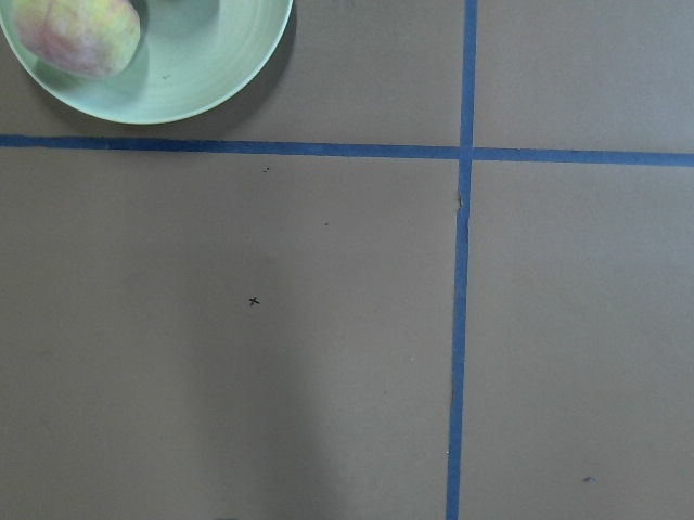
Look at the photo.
1. What is the direct line distance between the surface at [464, 375] and the surface at [254, 459]? In m, please.
I'd say 0.184 meters.
2. Give the depth of the surface at [642, 262] relative to the camera. In m, please.
The surface at [642, 262] sits about 0.407 meters away.
3. What's the depth of the surface at [254, 459] in this frame? In m, please.
That's 0.408 meters.
